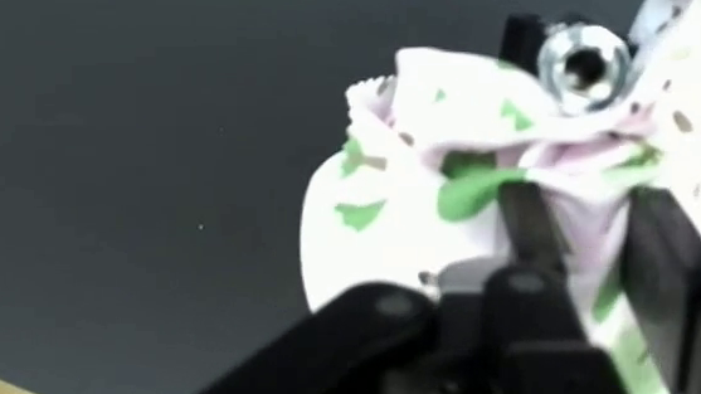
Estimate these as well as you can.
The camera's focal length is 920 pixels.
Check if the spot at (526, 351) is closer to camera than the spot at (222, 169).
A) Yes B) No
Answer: A)
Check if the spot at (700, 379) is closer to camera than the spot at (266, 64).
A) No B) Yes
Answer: B)
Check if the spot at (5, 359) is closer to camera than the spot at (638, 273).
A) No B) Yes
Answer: A)
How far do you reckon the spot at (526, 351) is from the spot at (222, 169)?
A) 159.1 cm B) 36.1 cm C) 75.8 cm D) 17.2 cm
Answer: B)
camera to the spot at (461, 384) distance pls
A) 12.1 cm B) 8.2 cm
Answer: A)
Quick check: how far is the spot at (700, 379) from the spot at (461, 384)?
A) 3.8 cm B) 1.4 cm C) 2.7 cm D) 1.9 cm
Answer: A)
